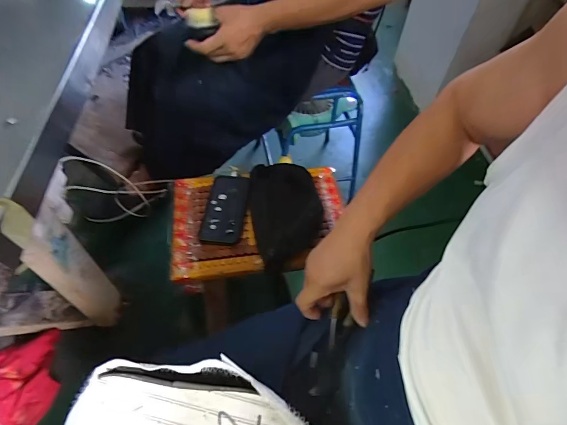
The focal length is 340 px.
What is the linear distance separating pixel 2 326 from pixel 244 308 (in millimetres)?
680

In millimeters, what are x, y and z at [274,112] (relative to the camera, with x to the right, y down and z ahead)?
(-26, -282, 969)

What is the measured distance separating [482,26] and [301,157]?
0.837 meters

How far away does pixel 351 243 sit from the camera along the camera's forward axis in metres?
0.442

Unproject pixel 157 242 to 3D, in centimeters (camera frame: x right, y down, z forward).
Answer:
(-45.4, 10.7, 123.3)

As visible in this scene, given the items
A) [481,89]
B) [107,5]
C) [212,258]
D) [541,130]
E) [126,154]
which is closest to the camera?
[541,130]

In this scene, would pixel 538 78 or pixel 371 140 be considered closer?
pixel 538 78

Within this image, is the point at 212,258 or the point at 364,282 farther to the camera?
the point at 212,258

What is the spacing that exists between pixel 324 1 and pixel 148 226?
3.038 feet

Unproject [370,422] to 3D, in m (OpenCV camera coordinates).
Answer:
(0.085, 0.207, 0.339)

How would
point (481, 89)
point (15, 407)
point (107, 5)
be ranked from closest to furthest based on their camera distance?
point (481, 89) → point (107, 5) → point (15, 407)

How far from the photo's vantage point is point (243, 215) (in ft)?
2.252

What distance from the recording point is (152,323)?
3.466 feet

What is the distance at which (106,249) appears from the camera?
120.2 centimetres

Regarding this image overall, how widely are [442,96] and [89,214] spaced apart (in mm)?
1183

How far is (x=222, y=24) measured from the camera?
0.717 meters

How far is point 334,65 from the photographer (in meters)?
0.938

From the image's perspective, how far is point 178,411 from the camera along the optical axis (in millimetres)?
334

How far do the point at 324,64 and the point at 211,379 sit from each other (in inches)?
32.11

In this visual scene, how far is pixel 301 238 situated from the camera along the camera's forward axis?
0.649 meters

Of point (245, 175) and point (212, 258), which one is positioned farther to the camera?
point (245, 175)

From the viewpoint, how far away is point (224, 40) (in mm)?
716

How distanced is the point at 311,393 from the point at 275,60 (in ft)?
2.328
